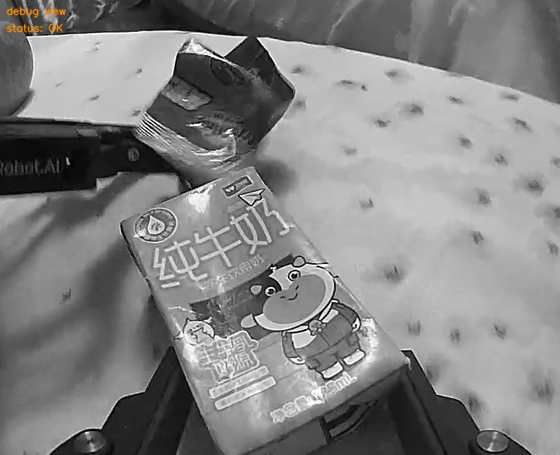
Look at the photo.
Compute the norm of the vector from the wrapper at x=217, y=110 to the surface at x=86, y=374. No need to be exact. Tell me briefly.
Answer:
About 0.11 meters.
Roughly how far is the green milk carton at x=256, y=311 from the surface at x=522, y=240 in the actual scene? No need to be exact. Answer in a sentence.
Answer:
It comes to 0.10 meters.
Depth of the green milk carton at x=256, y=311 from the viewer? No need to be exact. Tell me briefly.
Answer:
Close to 0.10 meters.
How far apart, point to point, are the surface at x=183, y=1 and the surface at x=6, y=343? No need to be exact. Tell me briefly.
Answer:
Somewhere around 1.22 meters.
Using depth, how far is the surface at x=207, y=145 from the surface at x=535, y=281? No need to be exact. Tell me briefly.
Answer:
Somewhere around 0.13 meters.
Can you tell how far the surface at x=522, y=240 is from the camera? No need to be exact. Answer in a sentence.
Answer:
I'd estimate 0.14 meters.
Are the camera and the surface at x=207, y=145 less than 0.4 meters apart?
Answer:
yep
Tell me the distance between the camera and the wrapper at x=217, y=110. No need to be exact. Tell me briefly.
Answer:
Around 0.17 meters.
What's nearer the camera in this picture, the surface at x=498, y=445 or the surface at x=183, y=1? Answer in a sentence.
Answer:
It's the surface at x=498, y=445.
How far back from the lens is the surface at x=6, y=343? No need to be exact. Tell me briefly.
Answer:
Roughly 0.15 meters.
